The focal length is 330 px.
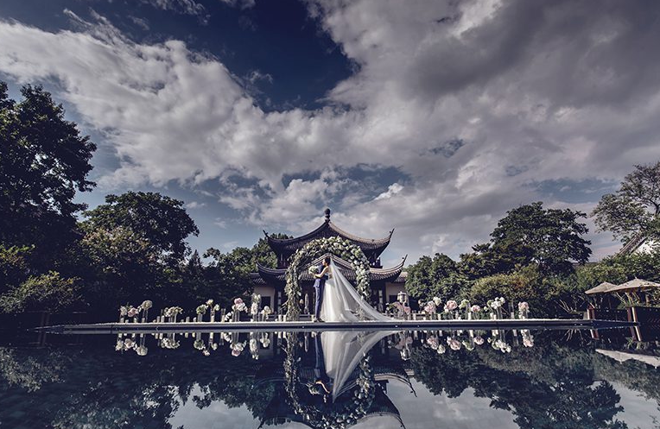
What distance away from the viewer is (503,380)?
14.6 ft

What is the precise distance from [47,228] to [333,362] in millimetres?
16283

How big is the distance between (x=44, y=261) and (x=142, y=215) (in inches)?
734

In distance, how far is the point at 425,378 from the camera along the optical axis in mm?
4691

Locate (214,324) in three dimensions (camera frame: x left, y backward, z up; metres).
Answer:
(5.09, -14.26, -4.85)

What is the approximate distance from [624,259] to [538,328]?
14.4 meters

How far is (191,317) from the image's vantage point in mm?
21494

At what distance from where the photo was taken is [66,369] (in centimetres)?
538

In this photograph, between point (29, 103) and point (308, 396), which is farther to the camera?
point (29, 103)

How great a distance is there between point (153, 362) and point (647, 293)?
24.6 metres

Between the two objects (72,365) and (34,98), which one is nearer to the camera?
(72,365)

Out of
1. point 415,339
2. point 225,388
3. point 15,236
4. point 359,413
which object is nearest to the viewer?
point 359,413

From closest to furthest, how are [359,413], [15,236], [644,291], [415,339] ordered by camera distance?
[359,413], [415,339], [15,236], [644,291]

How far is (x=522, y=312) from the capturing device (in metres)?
15.5

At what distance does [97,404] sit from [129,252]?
17529mm

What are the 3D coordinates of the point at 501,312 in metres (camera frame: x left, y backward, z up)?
(-9.08, -17.66, -5.25)

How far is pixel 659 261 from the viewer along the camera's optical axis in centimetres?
2040

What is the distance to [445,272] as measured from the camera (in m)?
28.7

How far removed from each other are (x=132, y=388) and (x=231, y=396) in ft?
4.75

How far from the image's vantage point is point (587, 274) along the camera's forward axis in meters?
21.9

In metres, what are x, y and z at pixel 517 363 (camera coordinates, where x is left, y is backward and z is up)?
(-3.16, -5.64, -2.54)

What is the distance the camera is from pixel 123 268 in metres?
18.1

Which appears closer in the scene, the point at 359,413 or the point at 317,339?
the point at 359,413
